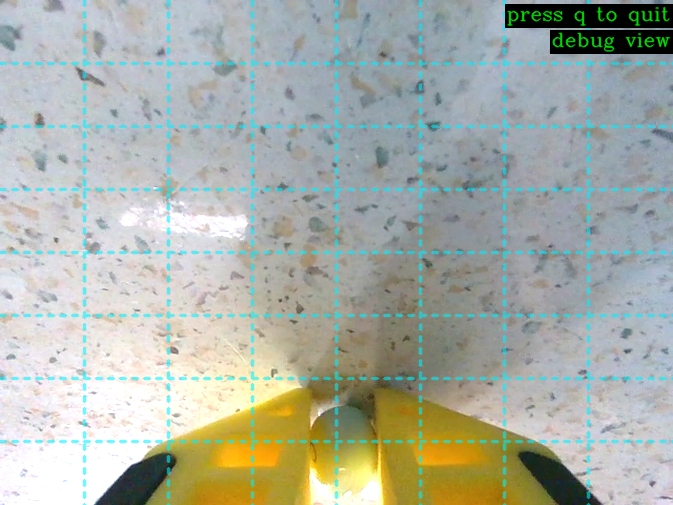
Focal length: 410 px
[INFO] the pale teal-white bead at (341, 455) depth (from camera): 8.2 centimeters
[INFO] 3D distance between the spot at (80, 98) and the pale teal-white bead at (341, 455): 7.8 centimeters
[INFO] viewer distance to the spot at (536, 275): 7.2 centimeters
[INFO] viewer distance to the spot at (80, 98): 6.2 centimeters
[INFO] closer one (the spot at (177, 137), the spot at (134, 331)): The spot at (177, 137)
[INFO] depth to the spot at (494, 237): 6.9 centimeters
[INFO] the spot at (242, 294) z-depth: 7.9 centimeters
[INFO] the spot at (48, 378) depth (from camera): 9.6 centimeters
